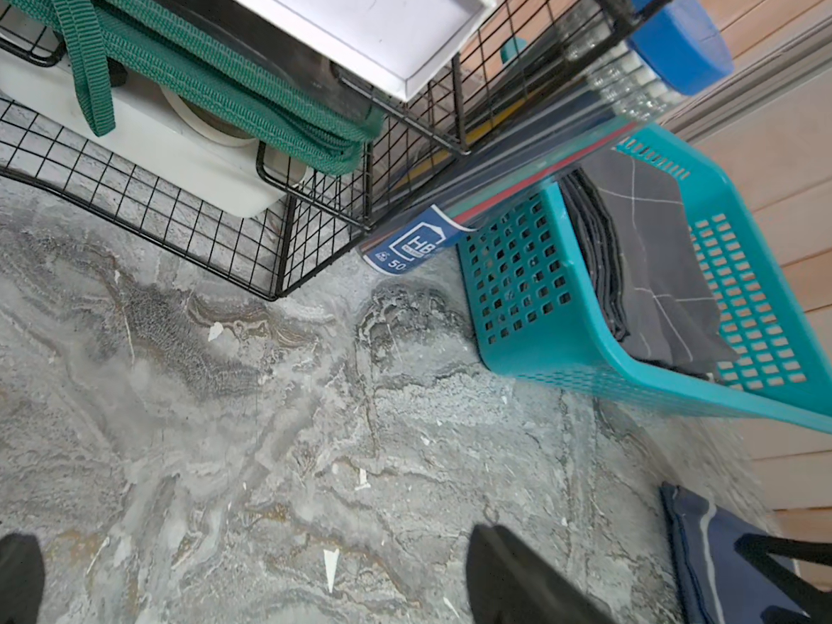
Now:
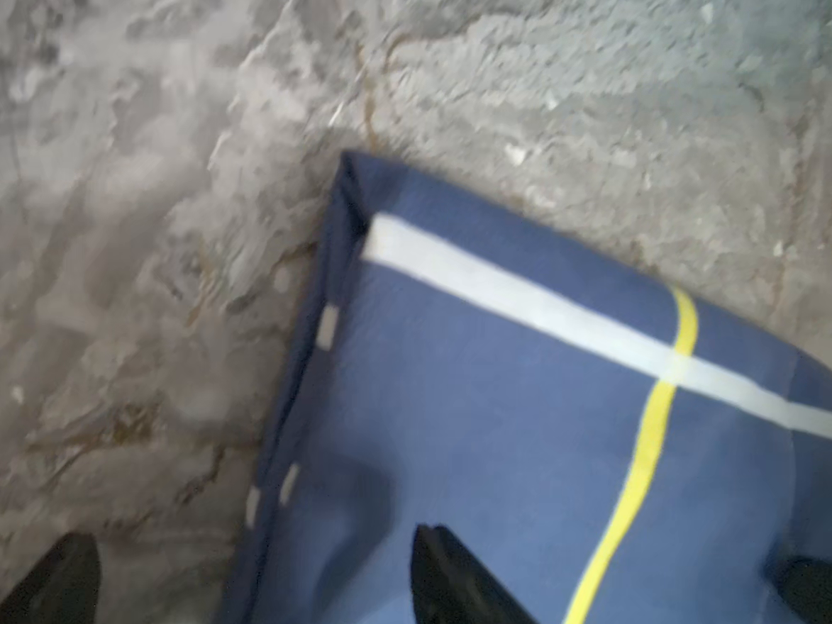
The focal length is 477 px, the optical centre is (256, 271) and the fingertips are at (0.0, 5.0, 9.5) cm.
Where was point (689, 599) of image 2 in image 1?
out of view
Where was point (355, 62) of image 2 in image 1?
[363, 392]
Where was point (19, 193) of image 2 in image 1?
[255, 413]
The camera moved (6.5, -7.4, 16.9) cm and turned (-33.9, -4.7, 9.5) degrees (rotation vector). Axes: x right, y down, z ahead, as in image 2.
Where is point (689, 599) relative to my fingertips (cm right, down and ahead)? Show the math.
In image 1: out of view, so can't triangulate
Depth: about 14.1 cm
Right of the camera: about 12.9 cm
Down from the camera: about 9.1 cm
Offset = (right, down, depth) - fingertips = (12.9, 9.1, 14.1) - (0.0, 5.0, 9.5) = (12.9, 4.1, 4.6) cm
If I closed now, would that point be between the fingertips? no
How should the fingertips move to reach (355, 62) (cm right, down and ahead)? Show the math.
In image 1: (363, 392)
Lens distortion: small
Corrected for the turn = (363, 392) rotated by (33.9, 4.7, -9.5) degrees = (406, 76)
Shift in x = 406 - 355 = 51 px
Pixels from centre = 406 - 256 = 150 px
Depth = (focal length * move right - pixels from centre * move ahead) / shift = (477 * 6.5 - 150 * 16.9) / 51 = (3100.5 - 2535) / 51 = 565.5 / 51 = 11.1 cm
Right of the camera: about 2.3 cm
Down from the camera: about -4.5 cm
Offset = (right, down, depth) - fingertips = (2.3, -4.5, 11.1) - (0.0, 5.0, 9.5) = (2.3, -9.5, 1.6) cm
If I closed now, would that point be between the fingertips? no
